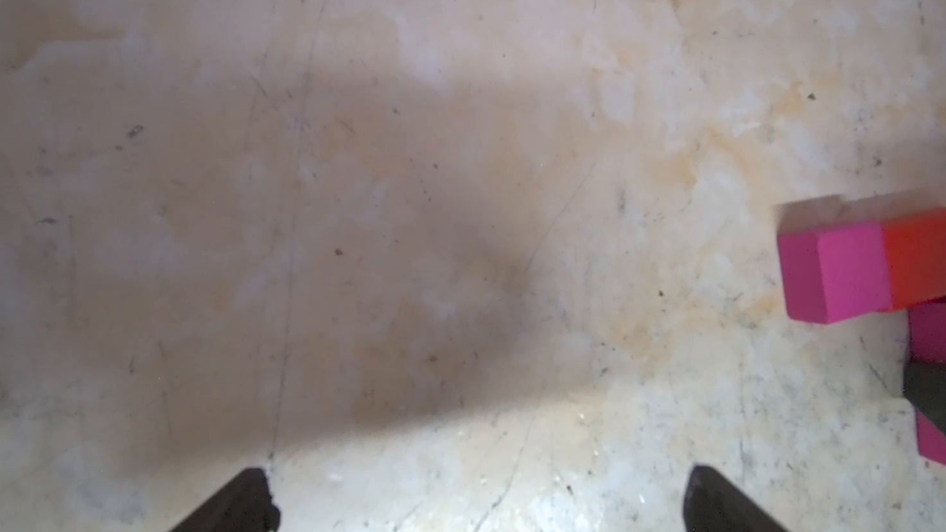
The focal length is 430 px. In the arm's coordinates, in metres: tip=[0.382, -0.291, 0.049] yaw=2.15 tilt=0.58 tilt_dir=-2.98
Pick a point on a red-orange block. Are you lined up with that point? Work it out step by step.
Red-orange block: pixel (940, 245)
Where the gripper would land: (442, 432)
Gap right in the picture ~ 0.183 m
Gap up in the picture ~ 0.052 m
Picture right, in the arm's axes = (cos(yaw), sin(yaw)) = (cos(2.15), sin(2.15)) = (-0.547, 0.837)
Picture up, in the arm's axes = (-sin(yaw), cos(yaw)) = (-0.837, -0.547)
Move = gap right * picture right + gap up * picture up = 0.183 * (-0.547, 0.837) + 0.052 * (-0.837, -0.547) = (-0.144, 0.125) m
New position = tip + move = (0.382, -0.291) + (-0.144, 0.125) = (0.238, -0.166) m
Distance to move = sqrt((-0.144)**2 + 0.125**2) = 0.191 m
Lined up (within 0.02 m)? 0.191 >= 0.02, so no
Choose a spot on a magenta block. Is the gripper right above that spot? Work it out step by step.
Magenta block: pixel (833, 261)
Where the gripper would land: (442, 432)
Gap right in the picture ~ 0.131 m
Gap up in the picture ~ 0.047 m
Picture right, in the arm's axes = (cos(yaw), sin(yaw)) = (cos(2.15), sin(2.15)) = (-0.547, 0.837)
Picture up, in the arm's axes = (-sin(yaw), cos(yaw)) = (-0.837, -0.547)
Move = gap right * picture right + gap up * picture up = 0.131 * (-0.547, 0.837) + 0.047 * (-0.837, -0.547) = (-0.111, 0.084) m
New position = tip + move = (0.382, -0.291) + (-0.111, 0.084) = (0.271, -0.207) m
Distance to move = sqrt((-0.111)**2 + 0.084**2) = 0.139 m
Lined up (within 0.02 m)? 0.139 >= 0.02, so no
